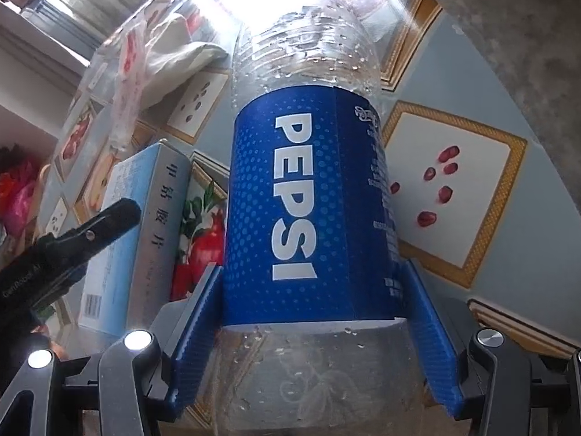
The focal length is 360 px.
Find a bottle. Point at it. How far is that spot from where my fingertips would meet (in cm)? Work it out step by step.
Where the fingertips would meet: at (319, 281), depth ≈ 12.9 cm
Bottle: at (295, 205), depth ≈ 10.2 cm
Ahead = object depth − fingertip depth = 10.2 − 12.9 = -2.7 cm
Right of the fingertips ≈ -0.7 cm
Down from the fingertips ≈ -3.0 cm
Total distance = √(ahead² + right² + down²) = √((-2.7)² + (-0.7)² + (-3.0)²) = 4.1 cm
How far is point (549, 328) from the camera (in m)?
0.104
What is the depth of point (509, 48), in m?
0.660
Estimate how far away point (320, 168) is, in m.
0.106
